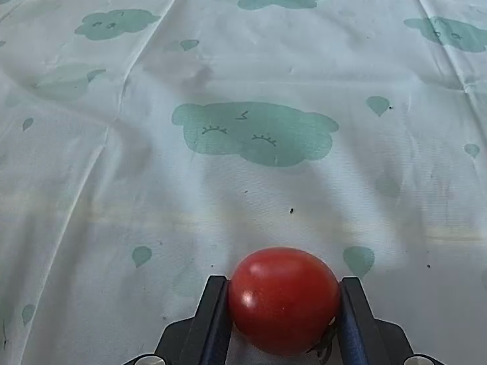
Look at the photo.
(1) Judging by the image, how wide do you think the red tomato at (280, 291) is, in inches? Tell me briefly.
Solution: Measured across, the red tomato at (280, 291) comes to 1.1 inches.
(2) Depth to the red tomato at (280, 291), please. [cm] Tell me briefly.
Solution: The estimated depth of the red tomato at (280, 291) from the camera is 10.3 centimeters.
